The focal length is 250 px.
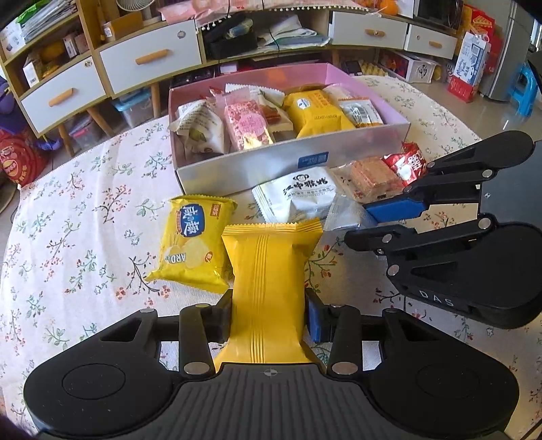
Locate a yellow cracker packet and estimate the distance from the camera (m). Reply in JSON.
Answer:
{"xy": [191, 244], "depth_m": 0.186}

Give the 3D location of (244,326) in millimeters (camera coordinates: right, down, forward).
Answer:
(-13, 46, 118)

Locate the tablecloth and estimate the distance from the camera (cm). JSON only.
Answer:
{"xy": [84, 209], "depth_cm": 24.4}

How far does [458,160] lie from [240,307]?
6.65 inches

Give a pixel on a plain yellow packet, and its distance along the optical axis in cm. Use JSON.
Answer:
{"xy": [269, 270], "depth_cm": 13.3}

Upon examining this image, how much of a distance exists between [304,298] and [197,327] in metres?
0.062

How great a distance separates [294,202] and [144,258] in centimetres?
14.1

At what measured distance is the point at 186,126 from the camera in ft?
0.751

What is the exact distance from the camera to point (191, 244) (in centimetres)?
18.6

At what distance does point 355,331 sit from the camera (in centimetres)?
7.9

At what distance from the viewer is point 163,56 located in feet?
2.274

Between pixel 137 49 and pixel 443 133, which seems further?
pixel 137 49

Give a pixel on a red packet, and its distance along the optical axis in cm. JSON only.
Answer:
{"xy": [408, 162], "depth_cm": 21.8}

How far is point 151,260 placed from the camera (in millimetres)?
206

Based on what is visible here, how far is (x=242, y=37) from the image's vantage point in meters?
0.741

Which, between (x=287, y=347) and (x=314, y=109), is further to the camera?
(x=314, y=109)

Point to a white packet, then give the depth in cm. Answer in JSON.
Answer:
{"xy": [301, 196], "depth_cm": 20.8}

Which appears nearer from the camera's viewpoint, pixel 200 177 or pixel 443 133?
pixel 200 177

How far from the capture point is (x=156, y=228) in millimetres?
224

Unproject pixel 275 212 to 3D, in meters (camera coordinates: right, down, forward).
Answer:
(0.003, -0.018, 0.210)

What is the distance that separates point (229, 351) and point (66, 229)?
0.260 metres

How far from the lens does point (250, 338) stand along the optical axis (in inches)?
4.54

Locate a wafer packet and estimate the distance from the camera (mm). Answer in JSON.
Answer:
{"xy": [370, 179], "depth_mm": 215}
